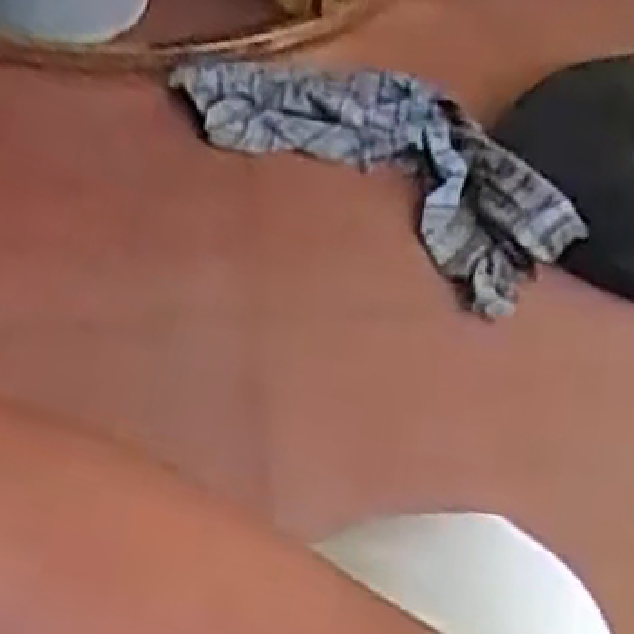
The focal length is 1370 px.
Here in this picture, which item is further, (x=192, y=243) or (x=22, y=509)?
(x=192, y=243)

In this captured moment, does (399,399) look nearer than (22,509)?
No

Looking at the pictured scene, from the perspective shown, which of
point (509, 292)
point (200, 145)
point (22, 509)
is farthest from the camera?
point (200, 145)

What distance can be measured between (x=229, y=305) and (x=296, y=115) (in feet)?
0.627

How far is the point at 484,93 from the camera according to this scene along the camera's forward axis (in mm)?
1595

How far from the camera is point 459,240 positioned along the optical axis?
48.49 inches

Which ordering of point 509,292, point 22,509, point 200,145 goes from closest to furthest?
point 22,509 < point 509,292 < point 200,145

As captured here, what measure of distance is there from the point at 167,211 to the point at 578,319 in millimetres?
396

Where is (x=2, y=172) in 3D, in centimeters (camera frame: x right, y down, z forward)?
(-30.8, -14.3, 135.2)

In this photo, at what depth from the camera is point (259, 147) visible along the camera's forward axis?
129.4cm

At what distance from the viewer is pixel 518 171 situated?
1235 mm

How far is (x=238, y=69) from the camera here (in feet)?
4.372

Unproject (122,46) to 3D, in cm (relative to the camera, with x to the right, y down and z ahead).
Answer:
(-19.2, -26.7, 133.7)

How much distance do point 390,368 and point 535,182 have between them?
21.3 cm

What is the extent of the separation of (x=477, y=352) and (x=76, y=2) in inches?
19.99

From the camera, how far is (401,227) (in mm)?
1246

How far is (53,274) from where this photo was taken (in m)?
1.329

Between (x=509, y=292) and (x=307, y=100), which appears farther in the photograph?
(x=307, y=100)

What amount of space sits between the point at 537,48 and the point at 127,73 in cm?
50.0

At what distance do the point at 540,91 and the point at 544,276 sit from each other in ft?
0.746

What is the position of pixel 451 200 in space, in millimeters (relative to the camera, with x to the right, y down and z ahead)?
(123, -107, 1238)

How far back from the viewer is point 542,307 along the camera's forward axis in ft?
3.889

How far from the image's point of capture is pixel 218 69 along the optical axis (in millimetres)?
1322
